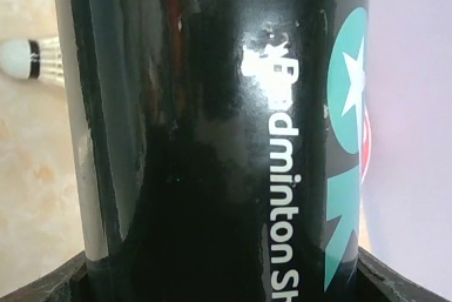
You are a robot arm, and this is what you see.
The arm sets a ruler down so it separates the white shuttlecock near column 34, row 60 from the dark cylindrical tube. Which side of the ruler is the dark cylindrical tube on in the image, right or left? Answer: right
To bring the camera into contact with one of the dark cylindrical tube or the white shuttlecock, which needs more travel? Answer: the white shuttlecock
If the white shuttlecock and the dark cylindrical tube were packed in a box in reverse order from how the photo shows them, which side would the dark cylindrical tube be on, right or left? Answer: left
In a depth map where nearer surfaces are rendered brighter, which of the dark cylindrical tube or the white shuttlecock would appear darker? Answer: the white shuttlecock
